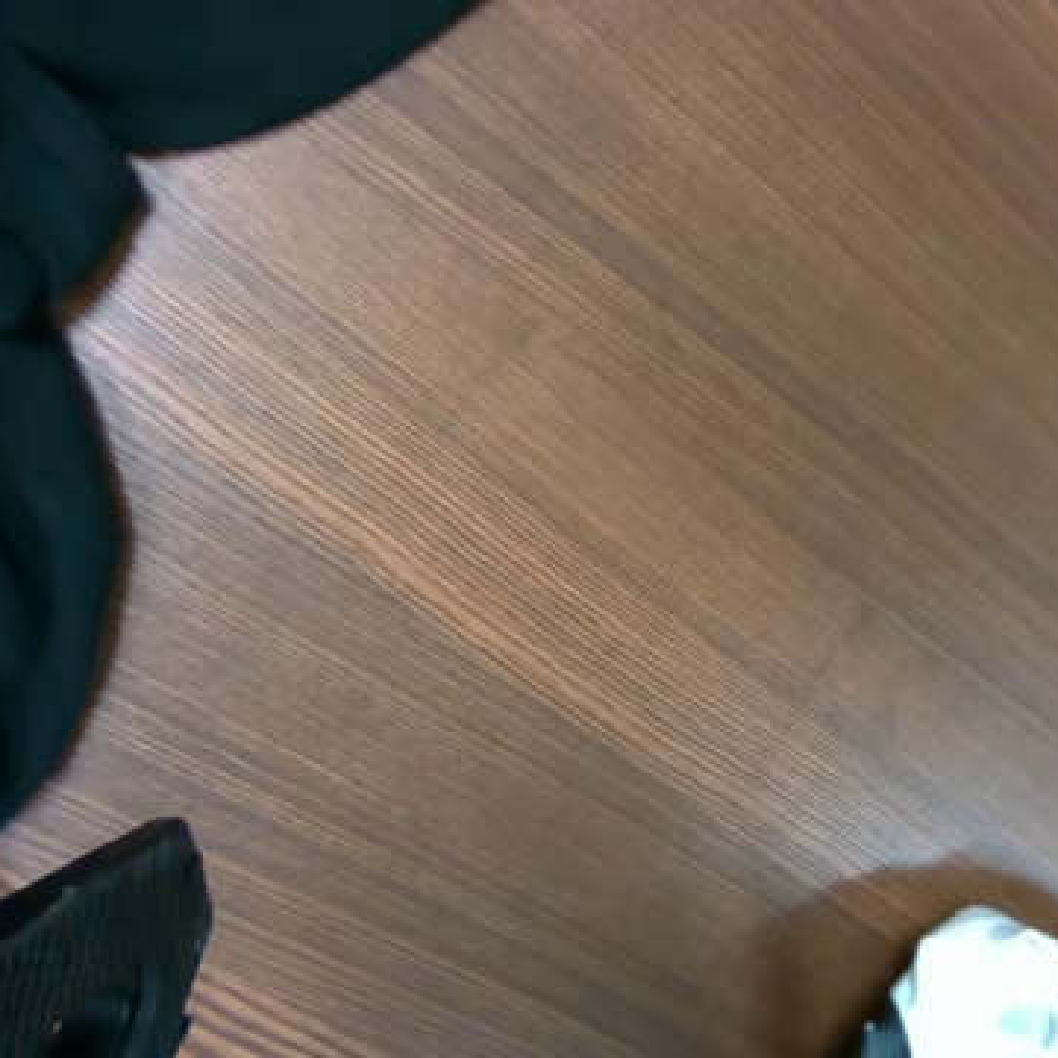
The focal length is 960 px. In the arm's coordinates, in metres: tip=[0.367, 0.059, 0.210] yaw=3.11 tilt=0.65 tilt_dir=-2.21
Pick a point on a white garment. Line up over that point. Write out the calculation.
White garment: pixel (1003, 994)
Spot straight below the gripper: (388, 677)
Error right in the picture ≈ 0.243 m
Error up in the picture ≈ -0.133 m
Picture right, in the arm's axes = (cos(yaw), sin(yaw)) = (cos(3.11), sin(3.11)) = (-1.000, 0.032)
Picture up, in the arm's axes = (-sin(yaw), cos(yaw)) = (-0.032, -1.000)
Move = error right · picture right + error up · picture up = 0.243 · (-1.000, 0.032) + (-0.133) · (-0.032, -1.000) = (-0.239, 0.141) m
Goal = tip + move = (0.367, 0.059) + (-0.239, 0.141) = (0.128, 0.200) m
Distance to move = √((-0.239)² + 0.141²) = 0.277 m
Lined up before the move (within 0.02 m)? 0.277 ≥ 0.02, so no
